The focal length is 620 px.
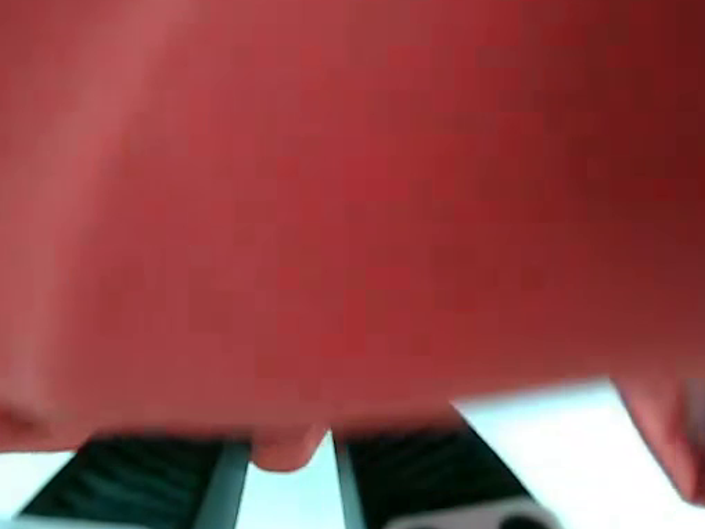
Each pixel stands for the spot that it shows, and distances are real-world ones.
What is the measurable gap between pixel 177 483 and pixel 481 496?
41 mm

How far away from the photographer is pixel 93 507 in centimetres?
8.1

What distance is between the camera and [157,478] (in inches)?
3.44

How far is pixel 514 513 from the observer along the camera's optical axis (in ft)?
0.266

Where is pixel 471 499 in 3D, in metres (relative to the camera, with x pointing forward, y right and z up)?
(0.085, 0.016, -0.031)

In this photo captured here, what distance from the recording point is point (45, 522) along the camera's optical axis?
0.249ft

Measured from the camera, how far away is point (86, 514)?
0.080 meters

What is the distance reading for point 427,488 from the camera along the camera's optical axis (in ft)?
0.286

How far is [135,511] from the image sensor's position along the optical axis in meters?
0.081

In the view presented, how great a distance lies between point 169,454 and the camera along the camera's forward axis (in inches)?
3.65

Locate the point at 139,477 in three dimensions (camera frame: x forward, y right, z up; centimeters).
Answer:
(8.7, -3.0, -3.0)
